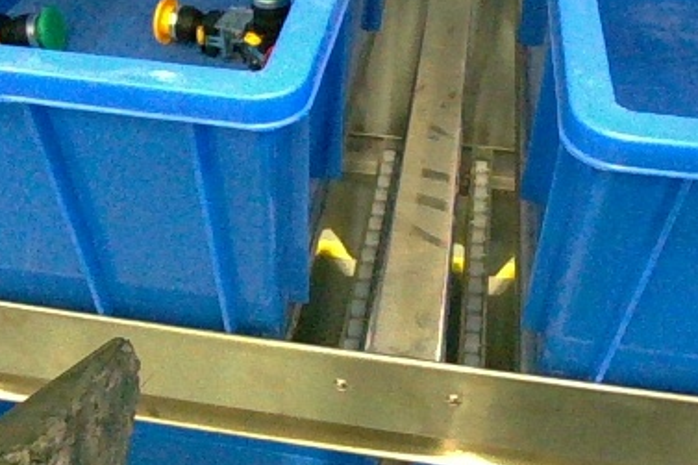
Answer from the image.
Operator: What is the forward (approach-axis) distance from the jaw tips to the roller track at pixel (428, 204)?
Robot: 29.3 cm
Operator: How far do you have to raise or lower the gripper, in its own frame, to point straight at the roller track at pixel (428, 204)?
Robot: down by 14.0 cm
